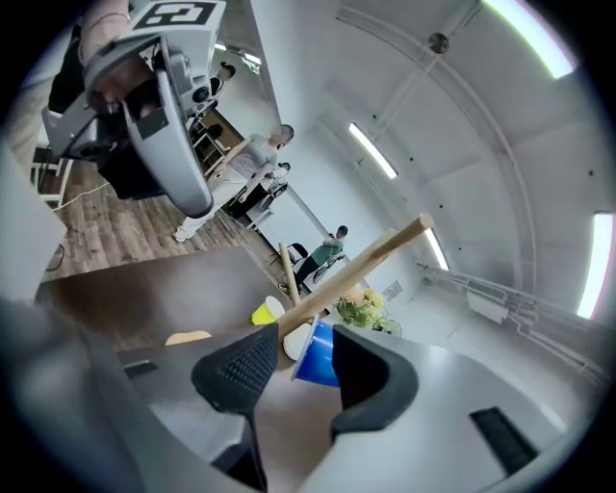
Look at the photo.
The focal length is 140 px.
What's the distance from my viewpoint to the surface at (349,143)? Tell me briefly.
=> From the lens, the surface at (349,143) is about 9.5 ft away.
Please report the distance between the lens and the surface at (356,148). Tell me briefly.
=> In camera coordinates, the surface at (356,148) has a depth of 9.5 ft.
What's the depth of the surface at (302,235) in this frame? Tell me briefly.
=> From where the picture was taken, the surface at (302,235) is about 12.2 ft away.
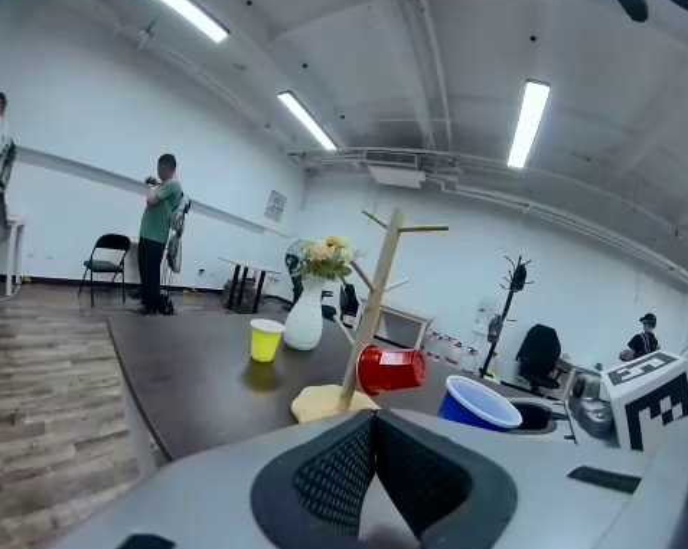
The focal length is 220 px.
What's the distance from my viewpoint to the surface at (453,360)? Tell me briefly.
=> From the lens, the surface at (453,360) is about 8.6 ft away.
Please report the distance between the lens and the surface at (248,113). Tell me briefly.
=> In camera coordinates, the surface at (248,113) has a depth of 9.8 ft.
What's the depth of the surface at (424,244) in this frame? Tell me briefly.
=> From where the picture was taken, the surface at (424,244) is about 11.4 ft away.
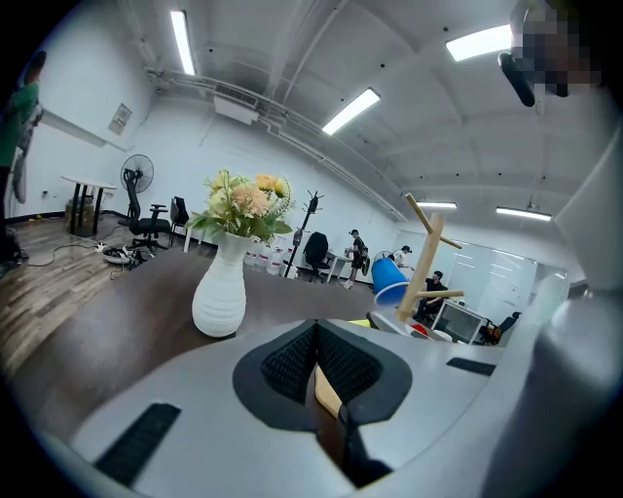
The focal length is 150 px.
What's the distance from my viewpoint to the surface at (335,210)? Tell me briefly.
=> From the lens, the surface at (335,210) is about 12.5 ft away.
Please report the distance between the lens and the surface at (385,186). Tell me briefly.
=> In camera coordinates, the surface at (385,186) has a depth of 14.0 ft.
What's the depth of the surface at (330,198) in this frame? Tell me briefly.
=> From where the picture was taken, the surface at (330,198) is about 12.1 ft away.
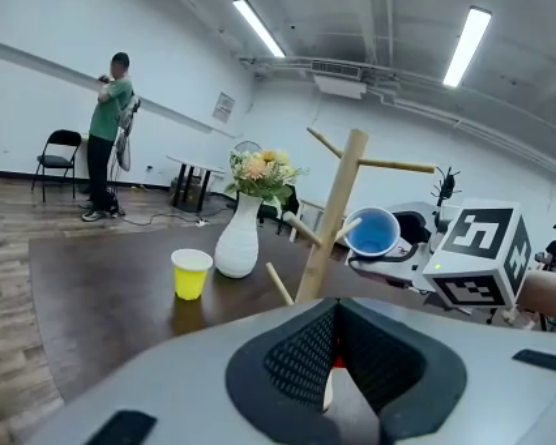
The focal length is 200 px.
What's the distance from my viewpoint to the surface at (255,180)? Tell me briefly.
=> From the lens, the surface at (255,180) is about 1.4 ft away.
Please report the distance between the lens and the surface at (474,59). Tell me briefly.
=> In camera coordinates, the surface at (474,59) has a depth of 4.2 ft.
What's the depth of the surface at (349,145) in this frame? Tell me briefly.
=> From where the picture was taken, the surface at (349,145) is about 0.6 ft away.
